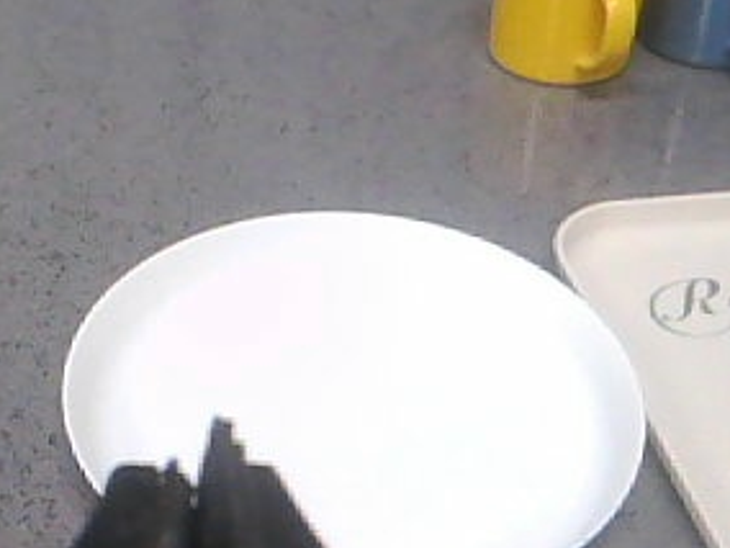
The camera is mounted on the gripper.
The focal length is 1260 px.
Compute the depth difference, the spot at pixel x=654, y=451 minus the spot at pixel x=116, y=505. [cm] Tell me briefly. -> 32.0cm behind.
